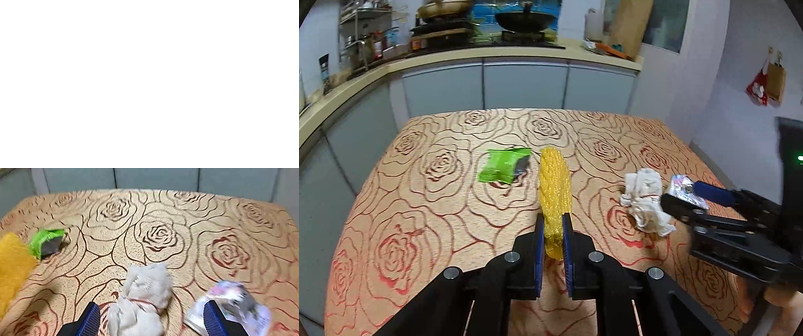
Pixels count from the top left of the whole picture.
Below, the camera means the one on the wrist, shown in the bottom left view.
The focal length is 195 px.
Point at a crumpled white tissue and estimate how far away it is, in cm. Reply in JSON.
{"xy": [142, 318], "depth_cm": 14.7}
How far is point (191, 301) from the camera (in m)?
0.19
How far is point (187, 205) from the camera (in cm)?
34.0
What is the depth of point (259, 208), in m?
0.33
